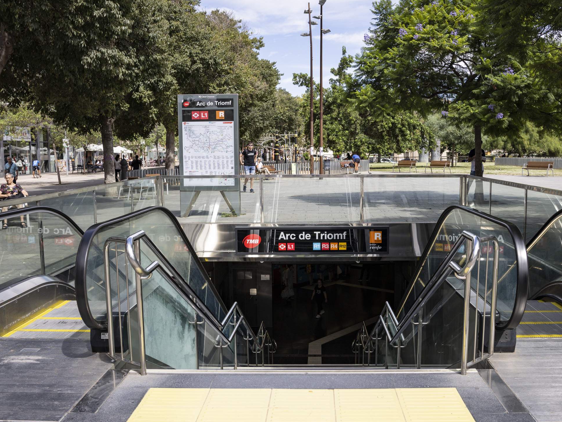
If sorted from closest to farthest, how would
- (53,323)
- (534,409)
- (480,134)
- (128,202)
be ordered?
(534,409) → (53,323) → (128,202) → (480,134)

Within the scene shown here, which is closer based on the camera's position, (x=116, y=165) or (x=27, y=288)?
(x=27, y=288)

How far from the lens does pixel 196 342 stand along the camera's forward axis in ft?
25.2

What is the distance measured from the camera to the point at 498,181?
1062cm

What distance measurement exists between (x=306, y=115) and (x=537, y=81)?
58.6m

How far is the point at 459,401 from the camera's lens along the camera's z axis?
4224 mm

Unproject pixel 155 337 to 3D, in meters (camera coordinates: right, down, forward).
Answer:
(-1.33, 1.35, 6.27)

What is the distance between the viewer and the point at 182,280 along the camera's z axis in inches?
270

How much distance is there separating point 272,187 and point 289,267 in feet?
30.3

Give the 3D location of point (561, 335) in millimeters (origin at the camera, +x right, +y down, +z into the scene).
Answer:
(2999, 1332, 6088)

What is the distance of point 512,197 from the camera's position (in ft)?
32.9

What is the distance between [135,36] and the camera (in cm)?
2045

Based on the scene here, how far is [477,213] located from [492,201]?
14.1ft

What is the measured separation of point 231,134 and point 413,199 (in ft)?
15.3

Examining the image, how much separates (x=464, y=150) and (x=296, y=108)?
21390 mm

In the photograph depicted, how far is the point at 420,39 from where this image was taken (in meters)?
16.8

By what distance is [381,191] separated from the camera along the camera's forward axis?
44.6 feet

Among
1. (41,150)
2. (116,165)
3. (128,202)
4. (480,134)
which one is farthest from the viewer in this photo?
(41,150)

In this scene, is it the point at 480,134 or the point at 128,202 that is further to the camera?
the point at 480,134

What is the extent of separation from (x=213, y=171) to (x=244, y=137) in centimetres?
3178

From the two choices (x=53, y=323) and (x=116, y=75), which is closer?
(x=53, y=323)

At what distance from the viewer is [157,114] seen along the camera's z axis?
84.1ft

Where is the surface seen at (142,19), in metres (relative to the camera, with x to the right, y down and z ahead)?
(-4.62, -6.41, 20.26)
